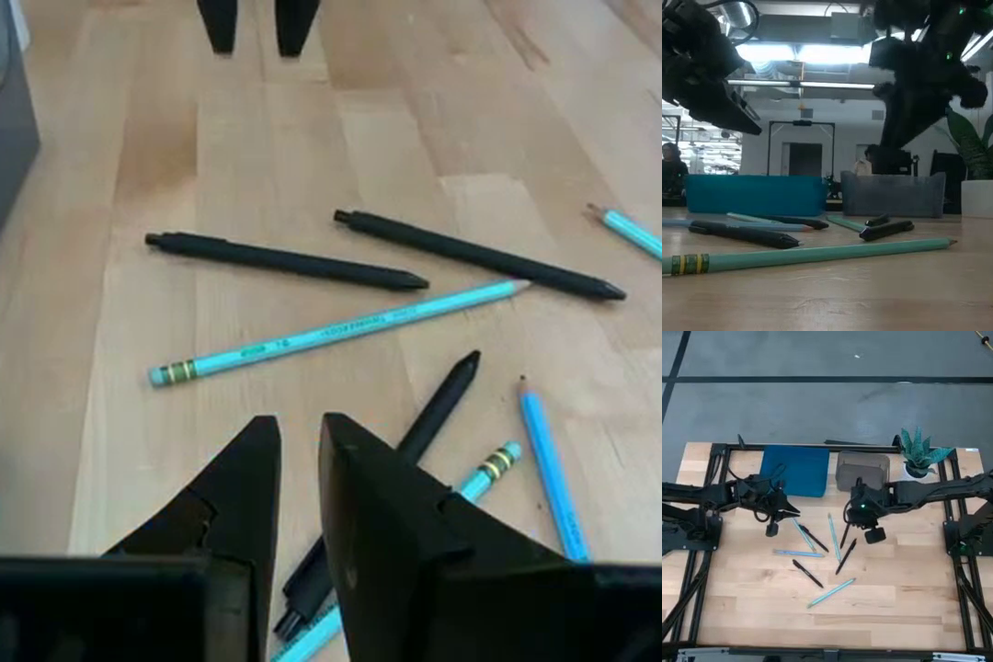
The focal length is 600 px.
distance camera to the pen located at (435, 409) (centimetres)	24.5
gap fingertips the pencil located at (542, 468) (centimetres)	16.4
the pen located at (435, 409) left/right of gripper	right
